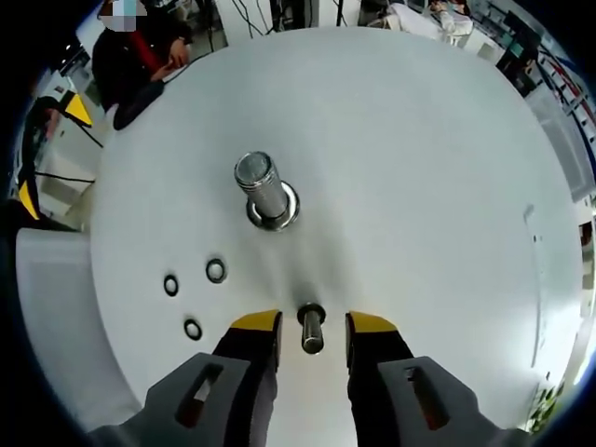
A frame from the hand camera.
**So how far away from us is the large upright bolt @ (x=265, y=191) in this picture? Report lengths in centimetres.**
9.1 centimetres, roughly.

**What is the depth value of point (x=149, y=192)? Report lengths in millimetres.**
Approximately 154 millimetres.

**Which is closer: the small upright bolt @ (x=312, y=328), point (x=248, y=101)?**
Looks like the small upright bolt @ (x=312, y=328).

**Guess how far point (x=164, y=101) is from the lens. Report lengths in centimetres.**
About 18.6 centimetres.

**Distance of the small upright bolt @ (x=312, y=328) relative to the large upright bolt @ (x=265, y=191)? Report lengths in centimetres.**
Around 7.1 centimetres, point to point.

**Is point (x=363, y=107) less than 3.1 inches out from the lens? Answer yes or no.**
no

